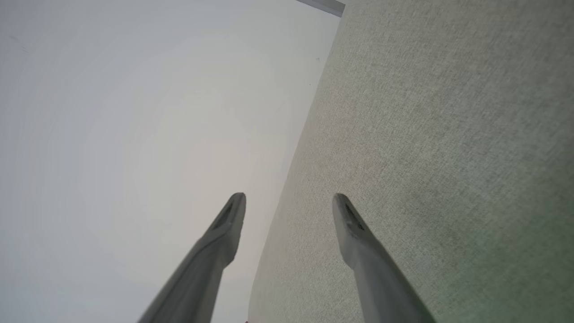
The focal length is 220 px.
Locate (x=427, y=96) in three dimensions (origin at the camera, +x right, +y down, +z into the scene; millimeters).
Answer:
(93, -42, 143)

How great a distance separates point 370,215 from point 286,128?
51.0 centimetres

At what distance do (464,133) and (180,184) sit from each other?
28.09 inches

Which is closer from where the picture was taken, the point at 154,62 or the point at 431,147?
the point at 431,147

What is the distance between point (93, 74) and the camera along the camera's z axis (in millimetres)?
517

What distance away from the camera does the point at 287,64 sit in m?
0.574

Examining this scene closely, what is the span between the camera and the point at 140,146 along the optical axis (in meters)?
0.614

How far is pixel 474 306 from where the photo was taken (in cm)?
9.9

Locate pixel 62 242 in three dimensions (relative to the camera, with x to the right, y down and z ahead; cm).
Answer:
(-74.3, 27.6, 70.8)

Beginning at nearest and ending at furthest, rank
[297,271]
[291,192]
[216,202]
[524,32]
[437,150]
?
[524,32], [437,150], [297,271], [291,192], [216,202]

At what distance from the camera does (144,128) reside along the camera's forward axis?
1.949 feet

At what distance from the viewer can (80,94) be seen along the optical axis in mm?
531

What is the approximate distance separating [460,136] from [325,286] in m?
0.180

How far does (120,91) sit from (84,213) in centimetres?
43.4

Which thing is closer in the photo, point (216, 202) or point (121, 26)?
point (121, 26)

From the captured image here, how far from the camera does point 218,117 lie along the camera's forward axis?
613 millimetres

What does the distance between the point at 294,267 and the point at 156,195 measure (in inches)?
22.57

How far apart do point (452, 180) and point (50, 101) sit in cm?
80.5

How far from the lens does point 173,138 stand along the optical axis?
62.0 centimetres

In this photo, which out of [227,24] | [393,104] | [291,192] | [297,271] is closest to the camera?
[393,104]

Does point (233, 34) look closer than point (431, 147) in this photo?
No

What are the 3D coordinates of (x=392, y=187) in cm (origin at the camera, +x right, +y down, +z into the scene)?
(7.7, 1.9, 15.8)

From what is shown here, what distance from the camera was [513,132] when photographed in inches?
3.75
